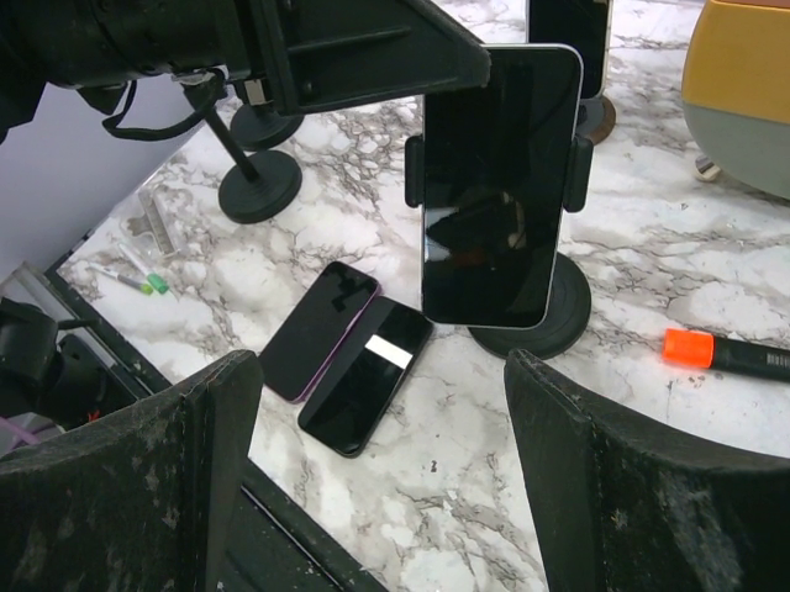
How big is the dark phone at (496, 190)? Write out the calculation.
True span: about 14.8 cm
Endpoints: (489, 326), (505, 45)
Span in the image = sqrt((505 - 489)^2 + (326 - 45)^2) = 281 px
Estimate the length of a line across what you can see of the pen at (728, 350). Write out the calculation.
True span: about 2.4 cm
Endpoints: (725, 370), (730, 340)
Span in the image = sqrt((730 - 725)^2 + (370 - 340)^2) = 30 px
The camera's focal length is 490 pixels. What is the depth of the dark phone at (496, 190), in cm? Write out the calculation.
Depth = focal length * true span / span in the image = 490 * 14.8 / 281 = 25.8 cm
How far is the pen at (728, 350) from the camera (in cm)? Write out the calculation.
Depth = focal length * true span / span in the image = 490 * 2.4 / 30 = 39.2 cm
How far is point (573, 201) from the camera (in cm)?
24.5
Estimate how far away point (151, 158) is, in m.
0.748
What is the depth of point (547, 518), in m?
0.108
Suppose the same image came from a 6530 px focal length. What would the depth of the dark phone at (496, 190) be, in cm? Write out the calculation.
Depth = focal length * true span / span in the image = 6530 * 14.8 / 281 = 343.9 cm
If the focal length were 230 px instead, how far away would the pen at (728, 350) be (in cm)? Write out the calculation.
Depth = focal length * true span / span in the image = 230 * 2.4 / 30 = 18.4 cm
